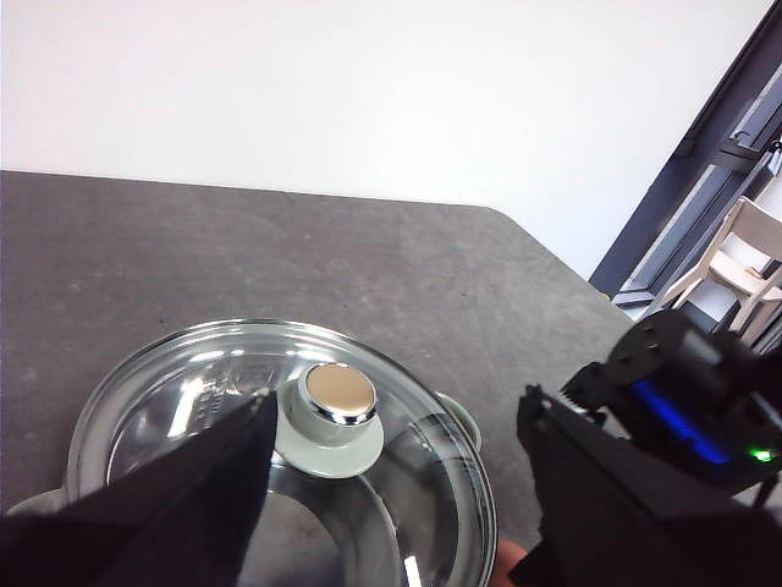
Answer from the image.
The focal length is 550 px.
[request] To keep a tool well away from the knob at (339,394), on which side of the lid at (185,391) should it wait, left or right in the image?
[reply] Left
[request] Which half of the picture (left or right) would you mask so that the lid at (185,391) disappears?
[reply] Left
